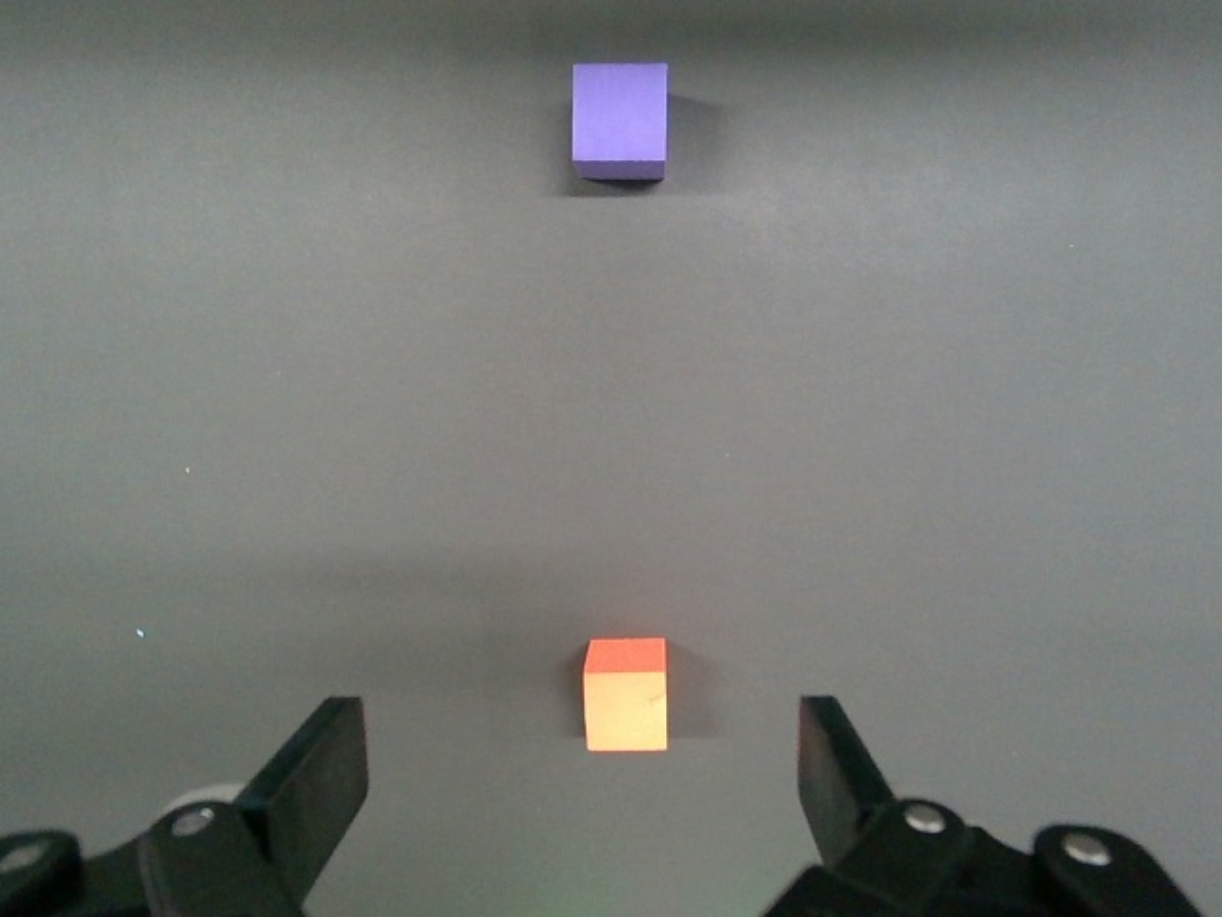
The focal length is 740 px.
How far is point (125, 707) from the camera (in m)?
0.630
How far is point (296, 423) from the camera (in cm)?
57.8
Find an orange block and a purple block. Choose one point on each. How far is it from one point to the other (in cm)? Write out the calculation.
Orange block: pixel (625, 669), depth ≈ 54.9 cm
Purple block: pixel (617, 96), depth ≈ 47.0 cm
Offset across the image ≈ 38.8 cm
Depth offset = 54.9 - 47.0 = 7.9 cm
Straight-line distance = √(offset across the image² + depth offset²) = √(38.8² + 7.9²) = 39.6 cm
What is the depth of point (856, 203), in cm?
52.8
